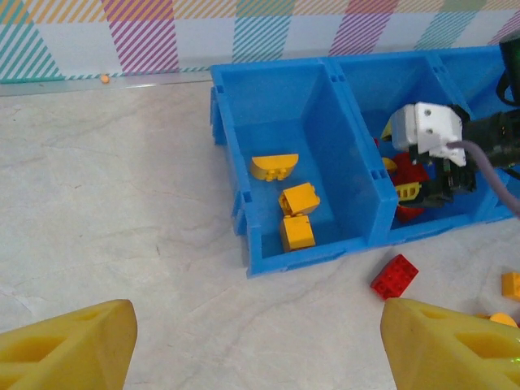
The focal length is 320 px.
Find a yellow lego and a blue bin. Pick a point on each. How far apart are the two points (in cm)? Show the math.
Yellow lego: pixel (298, 199), depth ~ 40.5 cm
Blue bin: pixel (318, 109), depth ~ 43.6 cm
Offset across the image ~ 12.7 cm
Depth offset = 43.6 - 40.5 = 3.1 cm
Total distance = sqrt(offset across the image**2 + depth offset**2) = sqrt(12.7**2 + 3.1**2) = 13.1 cm
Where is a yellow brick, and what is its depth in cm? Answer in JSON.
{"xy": [509, 279], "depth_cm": 42.7}
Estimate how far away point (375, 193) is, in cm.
33.9
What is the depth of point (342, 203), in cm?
41.0
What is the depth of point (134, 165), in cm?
42.9
